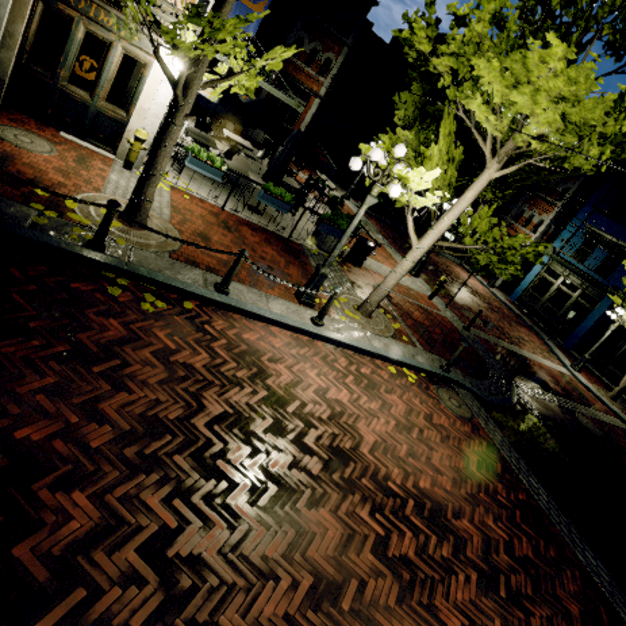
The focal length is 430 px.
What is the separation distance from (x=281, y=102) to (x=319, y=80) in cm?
263

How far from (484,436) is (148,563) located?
7.12 meters

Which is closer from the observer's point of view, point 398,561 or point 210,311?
point 398,561

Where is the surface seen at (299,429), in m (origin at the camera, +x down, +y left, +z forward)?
(1.56, 0.16, 5.97)

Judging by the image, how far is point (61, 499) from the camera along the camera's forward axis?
374 cm

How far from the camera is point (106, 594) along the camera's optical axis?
3375 mm

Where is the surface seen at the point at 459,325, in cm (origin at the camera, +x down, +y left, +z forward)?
(41, -508, 1462)

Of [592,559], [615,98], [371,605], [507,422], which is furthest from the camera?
[507,422]

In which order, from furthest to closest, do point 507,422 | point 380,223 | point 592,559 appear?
point 380,223
point 507,422
point 592,559

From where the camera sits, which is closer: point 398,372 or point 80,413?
point 80,413

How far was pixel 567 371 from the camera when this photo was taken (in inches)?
745

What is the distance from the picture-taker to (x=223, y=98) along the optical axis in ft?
39.5

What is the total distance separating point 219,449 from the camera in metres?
4.99

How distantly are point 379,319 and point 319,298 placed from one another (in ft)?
5.87

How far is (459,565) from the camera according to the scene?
214 inches

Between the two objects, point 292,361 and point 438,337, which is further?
point 438,337

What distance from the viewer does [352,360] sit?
848 centimetres

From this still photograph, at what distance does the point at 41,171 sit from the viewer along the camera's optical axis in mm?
7844

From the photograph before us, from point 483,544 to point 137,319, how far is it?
223 inches

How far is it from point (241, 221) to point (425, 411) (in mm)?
6650

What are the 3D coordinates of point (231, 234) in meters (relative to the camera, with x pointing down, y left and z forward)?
(-1.85, 1.86, 10.20)

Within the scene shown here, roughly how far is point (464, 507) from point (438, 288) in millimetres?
9790

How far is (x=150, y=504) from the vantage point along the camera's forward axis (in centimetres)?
408
